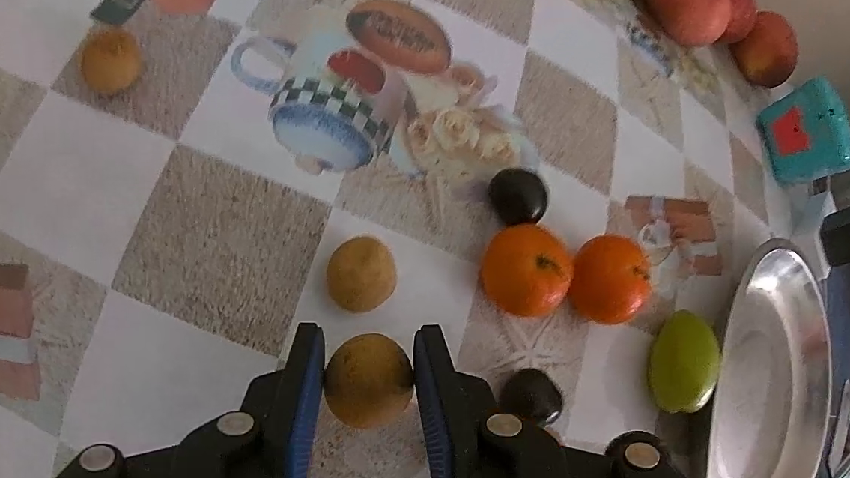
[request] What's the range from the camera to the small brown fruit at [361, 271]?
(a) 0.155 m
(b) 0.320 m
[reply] a
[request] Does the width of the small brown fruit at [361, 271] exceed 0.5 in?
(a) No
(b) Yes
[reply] b
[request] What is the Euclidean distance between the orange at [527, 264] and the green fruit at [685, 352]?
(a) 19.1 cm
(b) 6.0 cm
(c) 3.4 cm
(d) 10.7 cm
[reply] d
